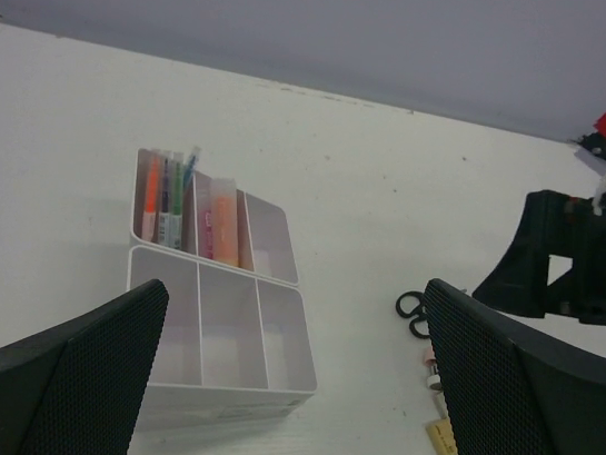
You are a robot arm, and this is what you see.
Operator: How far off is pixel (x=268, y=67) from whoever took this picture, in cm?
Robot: Somewhere near 72.0 centimetres.
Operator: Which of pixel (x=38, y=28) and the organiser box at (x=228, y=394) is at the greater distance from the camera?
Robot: Pixel (x=38, y=28) is further.
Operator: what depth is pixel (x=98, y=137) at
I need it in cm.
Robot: Somewhere near 51.9 centimetres.
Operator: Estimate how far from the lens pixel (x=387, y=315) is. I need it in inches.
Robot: About 19.4 inches from the camera.
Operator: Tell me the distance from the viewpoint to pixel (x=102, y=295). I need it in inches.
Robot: About 16.0 inches.
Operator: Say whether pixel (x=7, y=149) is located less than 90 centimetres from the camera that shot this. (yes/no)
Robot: Yes
